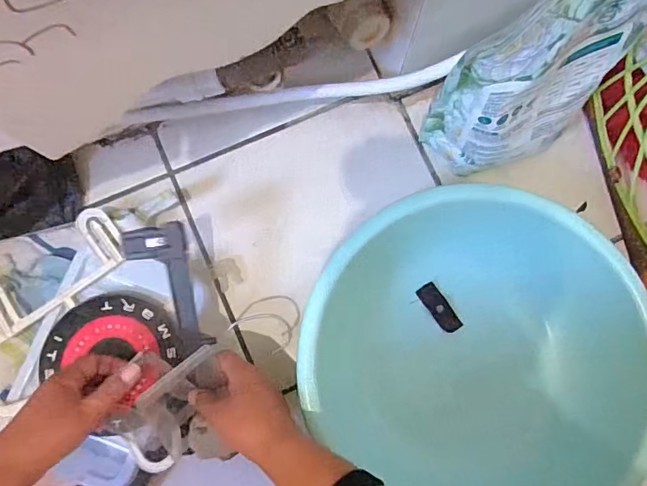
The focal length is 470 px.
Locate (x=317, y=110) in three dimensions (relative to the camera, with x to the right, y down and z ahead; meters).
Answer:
(-0.008, -0.170, 0.614)

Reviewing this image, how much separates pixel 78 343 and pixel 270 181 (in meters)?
0.288

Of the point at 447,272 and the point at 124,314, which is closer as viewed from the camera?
the point at 124,314

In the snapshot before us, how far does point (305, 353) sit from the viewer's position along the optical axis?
1.533 feet

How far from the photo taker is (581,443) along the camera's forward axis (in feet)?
1.848

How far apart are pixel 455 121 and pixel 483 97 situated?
0.201 feet

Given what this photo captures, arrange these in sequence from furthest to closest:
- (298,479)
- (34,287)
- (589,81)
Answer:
(34,287) → (589,81) → (298,479)

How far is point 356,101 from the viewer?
2.040 feet

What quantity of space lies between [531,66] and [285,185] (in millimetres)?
308

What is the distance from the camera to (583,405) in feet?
1.821

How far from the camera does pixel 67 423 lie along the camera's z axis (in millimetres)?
392

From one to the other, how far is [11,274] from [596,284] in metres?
0.662

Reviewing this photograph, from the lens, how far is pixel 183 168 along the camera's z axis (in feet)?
2.027

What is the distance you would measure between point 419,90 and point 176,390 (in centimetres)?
46.3

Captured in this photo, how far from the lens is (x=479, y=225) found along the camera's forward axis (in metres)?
0.556

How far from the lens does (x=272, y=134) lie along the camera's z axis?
2.006 feet

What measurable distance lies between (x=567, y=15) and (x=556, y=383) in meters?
0.410

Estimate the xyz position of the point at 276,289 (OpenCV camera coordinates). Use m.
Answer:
(-0.058, 0.059, 0.590)

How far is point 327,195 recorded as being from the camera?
0.605m

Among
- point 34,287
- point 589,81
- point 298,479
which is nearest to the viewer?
point 298,479

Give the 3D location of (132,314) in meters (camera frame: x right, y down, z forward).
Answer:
(-0.214, 0.081, 0.529)

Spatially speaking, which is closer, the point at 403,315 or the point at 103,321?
the point at 103,321

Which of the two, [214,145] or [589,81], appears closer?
[589,81]
